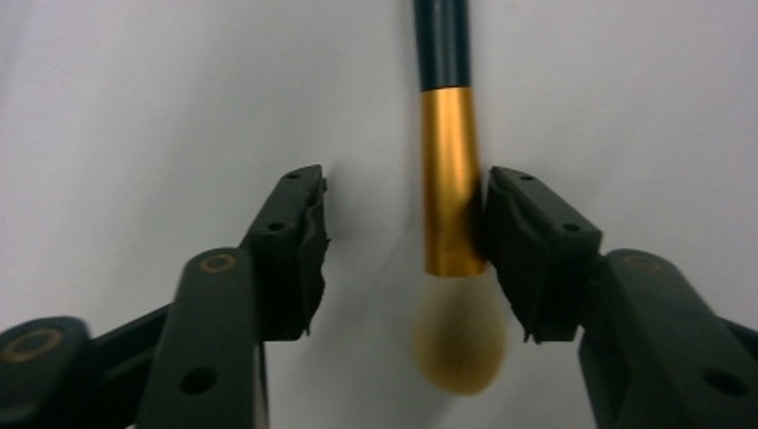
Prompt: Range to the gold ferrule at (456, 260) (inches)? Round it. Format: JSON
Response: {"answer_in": 4}

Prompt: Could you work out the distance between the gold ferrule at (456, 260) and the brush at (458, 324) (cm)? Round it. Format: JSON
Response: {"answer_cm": 2}

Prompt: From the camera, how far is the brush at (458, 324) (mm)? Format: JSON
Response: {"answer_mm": 102}

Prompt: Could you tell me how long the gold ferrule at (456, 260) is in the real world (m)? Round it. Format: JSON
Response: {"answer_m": 0.04}

